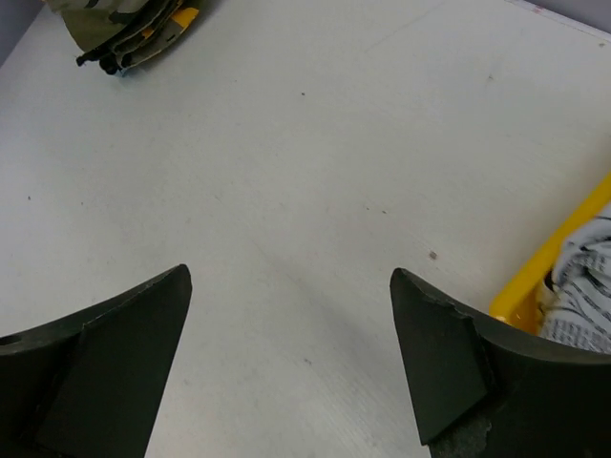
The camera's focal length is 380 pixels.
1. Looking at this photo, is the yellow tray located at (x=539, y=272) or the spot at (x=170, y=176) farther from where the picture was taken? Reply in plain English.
The more distant is the spot at (x=170, y=176).
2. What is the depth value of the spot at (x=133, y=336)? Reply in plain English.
0.100 m from the camera.
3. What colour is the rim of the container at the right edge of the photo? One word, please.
Yellow
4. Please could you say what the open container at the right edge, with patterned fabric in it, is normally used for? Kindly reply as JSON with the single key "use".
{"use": "holding or carrying items"}
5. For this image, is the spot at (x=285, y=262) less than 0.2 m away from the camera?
no
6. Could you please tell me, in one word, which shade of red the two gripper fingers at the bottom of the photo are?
Black
